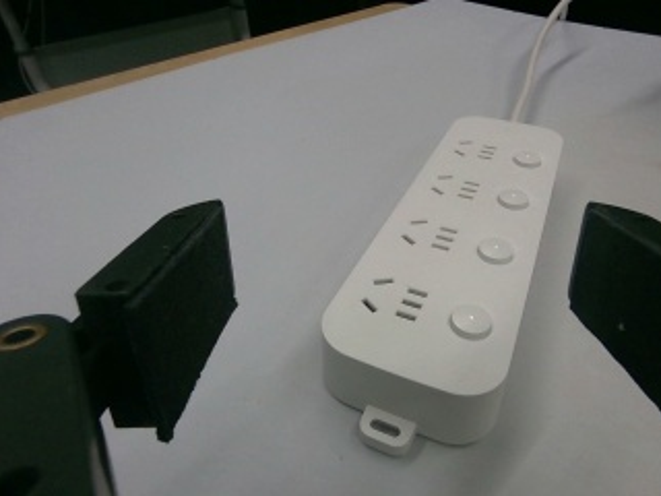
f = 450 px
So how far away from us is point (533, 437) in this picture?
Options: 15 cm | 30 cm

15 cm

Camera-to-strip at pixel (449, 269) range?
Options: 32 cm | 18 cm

18 cm

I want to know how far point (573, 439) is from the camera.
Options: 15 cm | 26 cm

15 cm

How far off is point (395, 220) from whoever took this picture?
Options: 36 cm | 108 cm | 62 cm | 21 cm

21 cm

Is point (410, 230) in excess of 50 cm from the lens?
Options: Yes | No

No

